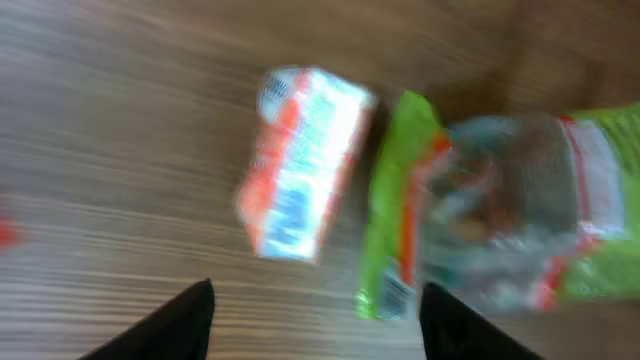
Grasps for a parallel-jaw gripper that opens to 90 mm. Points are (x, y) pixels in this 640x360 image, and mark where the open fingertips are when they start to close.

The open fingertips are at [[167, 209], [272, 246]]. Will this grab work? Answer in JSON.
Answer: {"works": false, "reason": "finger_hits_object"}

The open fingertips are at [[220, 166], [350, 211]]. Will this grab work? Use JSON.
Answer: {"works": true}

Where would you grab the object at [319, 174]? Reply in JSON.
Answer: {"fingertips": [[241, 144], [352, 180]]}

